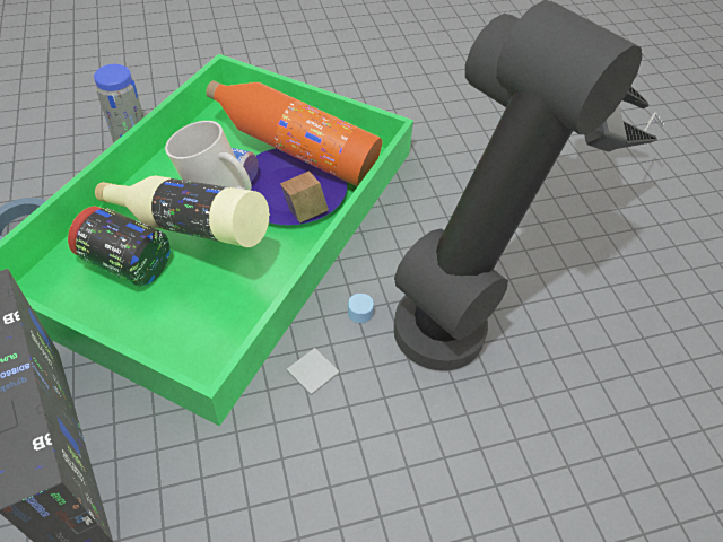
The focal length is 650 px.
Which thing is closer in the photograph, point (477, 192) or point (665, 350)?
point (477, 192)

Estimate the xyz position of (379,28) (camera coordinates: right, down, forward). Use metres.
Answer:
(0.039, -0.536, 1.430)

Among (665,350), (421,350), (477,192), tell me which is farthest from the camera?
(665,350)

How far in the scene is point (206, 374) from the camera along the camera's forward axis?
86.6 cm

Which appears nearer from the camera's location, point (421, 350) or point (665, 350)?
point (421, 350)

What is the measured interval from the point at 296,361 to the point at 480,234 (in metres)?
0.310

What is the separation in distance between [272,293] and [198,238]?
16.2cm

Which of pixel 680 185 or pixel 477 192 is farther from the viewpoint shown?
pixel 680 185

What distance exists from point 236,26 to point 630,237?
92.9cm

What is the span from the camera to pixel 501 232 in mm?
752

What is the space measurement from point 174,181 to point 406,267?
0.358 meters

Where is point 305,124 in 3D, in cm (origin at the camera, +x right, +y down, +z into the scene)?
(-9.0, -23.6, 104.1)

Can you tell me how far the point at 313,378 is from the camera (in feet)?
2.842

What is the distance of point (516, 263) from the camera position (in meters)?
1.016

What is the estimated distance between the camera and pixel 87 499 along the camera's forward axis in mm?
674

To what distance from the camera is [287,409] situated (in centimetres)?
84.3

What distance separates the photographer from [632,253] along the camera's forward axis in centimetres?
104.0

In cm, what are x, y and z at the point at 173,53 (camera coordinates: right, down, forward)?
(-38.9, -45.0, 133.6)

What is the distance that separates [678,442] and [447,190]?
52.5 centimetres

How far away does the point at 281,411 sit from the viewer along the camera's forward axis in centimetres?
84.0

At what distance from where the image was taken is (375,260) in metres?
1.009

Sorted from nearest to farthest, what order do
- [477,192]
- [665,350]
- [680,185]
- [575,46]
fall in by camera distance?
[575,46] → [477,192] → [665,350] → [680,185]

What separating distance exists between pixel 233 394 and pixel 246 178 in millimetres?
309
